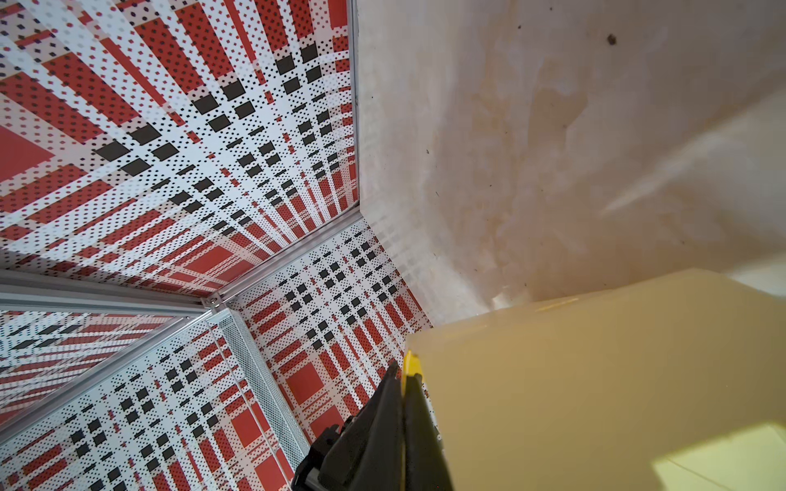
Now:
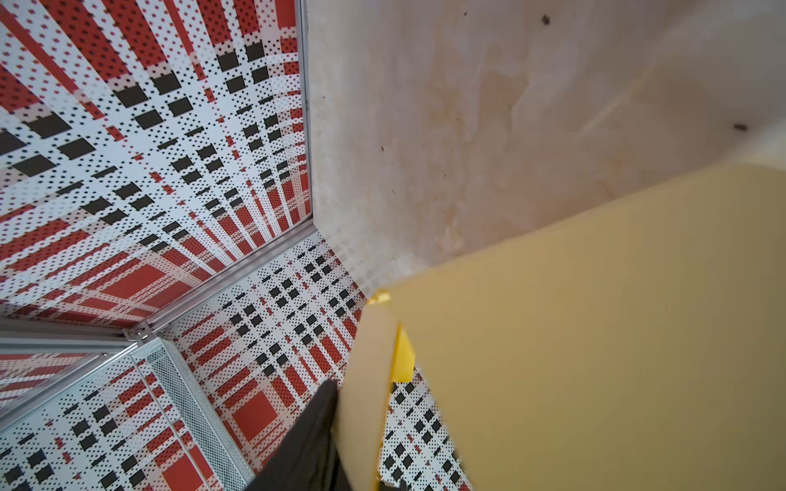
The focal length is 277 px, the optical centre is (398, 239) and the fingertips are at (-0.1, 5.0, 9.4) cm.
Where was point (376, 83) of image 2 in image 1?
[422, 86]
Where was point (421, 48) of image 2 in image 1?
[470, 57]
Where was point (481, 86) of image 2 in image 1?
[533, 101]
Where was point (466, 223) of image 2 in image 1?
[511, 234]
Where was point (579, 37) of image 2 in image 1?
[651, 62]
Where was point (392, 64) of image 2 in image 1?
[439, 70]
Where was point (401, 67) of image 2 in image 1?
[448, 74]
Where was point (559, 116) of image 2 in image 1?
[620, 142]
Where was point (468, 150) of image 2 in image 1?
[516, 164]
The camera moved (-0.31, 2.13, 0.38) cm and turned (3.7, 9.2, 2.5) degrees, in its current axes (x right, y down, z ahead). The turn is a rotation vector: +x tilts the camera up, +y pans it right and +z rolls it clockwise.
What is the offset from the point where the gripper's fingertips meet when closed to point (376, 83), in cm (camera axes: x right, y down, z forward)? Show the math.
In image 1: (422, 86)
Lens distortion: small
Without the rotation = (422, 86) rotated by (-3.7, -9.2, -2.5) degrees = (371, 109)
Parallax in y = 109 - 83 = 26 px
Pixels from centre = 109 - 239 = -130 px
Depth = (focal length * move down - pixels from centre * move ahead) / parallax = (277 * 2.13 - (-130) * 0.38) / 26 = (590.01 - (-49.4)) / 26 = 639.41 / 26 = 24.6 cm
Right of the camera ~ -1.9 cm
Down from the camera ~ -13.0 cm
From the fingertips = (right, down, depth) - fingertips = (-1.9, -13.0, 24.6) - (-0.1, 5.0, 9.4) = (-1.8, -18.0, 15.2) cm
Is that point where the fingertips would close? no
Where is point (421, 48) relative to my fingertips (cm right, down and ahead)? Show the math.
In image 1: (470, 57)
Lens distortion: small
Without the rotation = (470, 57) rotated by (-3.7, -9.2, -2.5) degrees = (415, 84)
Parallax in y = 84 - 48 = 36 px
Pixels from centre = 84 - 239 = -155 px
Depth = (focal length * move down - pixels from centre * move ahead) / parallax = (277 * 2.13 - (-155) * 0.38) / 36 = (590.01 - (-58.9)) / 36 = 648.91 / 36 = 18.0 cm
Right of the camera ~ 1.5 cm
Down from the camera ~ -11.7 cm
From the fingertips = (right, down, depth) - fingertips = (1.5, -11.7, 18.0) - (-0.1, 5.0, 9.4) = (1.6, -16.7, 8.6) cm
Is that point where the fingertips would close? no
